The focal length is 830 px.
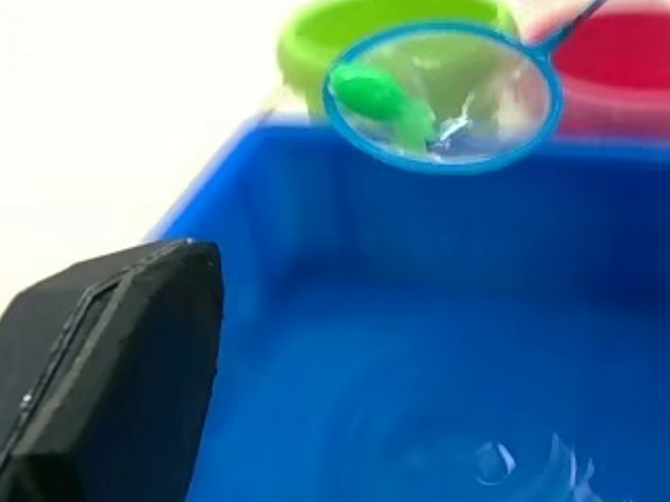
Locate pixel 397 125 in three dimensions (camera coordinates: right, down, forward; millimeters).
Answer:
(21, -41, 274)

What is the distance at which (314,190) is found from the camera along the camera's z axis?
333mm

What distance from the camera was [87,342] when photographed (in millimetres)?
68

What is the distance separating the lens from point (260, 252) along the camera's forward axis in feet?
1.104

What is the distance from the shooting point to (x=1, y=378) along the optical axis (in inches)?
2.57

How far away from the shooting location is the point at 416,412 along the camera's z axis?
0.290m

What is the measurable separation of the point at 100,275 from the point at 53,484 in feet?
0.075

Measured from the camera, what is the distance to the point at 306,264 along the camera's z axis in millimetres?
356

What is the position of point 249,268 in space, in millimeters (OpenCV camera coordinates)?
(-33, 8, 332)

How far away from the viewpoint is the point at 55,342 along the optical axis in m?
0.068

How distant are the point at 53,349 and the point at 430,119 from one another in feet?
0.747

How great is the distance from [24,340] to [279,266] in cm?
28.2

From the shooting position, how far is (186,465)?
3.28 inches

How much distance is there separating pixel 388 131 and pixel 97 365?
0.706ft

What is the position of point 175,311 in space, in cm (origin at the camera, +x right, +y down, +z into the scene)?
(-1.5, 0.6, 8.1)

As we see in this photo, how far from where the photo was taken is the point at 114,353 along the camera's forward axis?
2.66 inches
